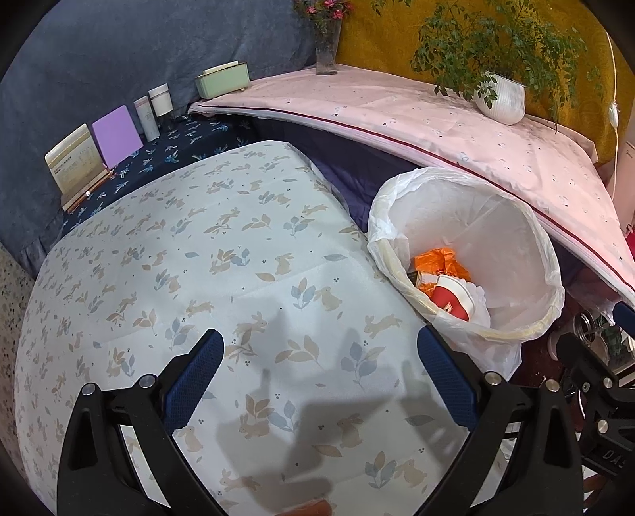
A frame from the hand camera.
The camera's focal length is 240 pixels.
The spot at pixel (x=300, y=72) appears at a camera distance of 91.0cm.
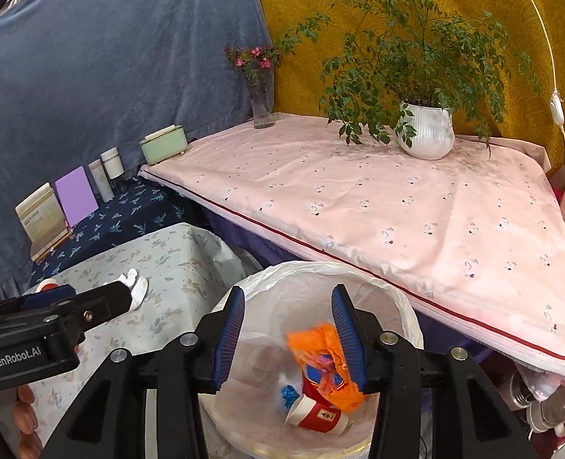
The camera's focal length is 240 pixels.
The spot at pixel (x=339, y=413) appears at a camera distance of 25.6cm.
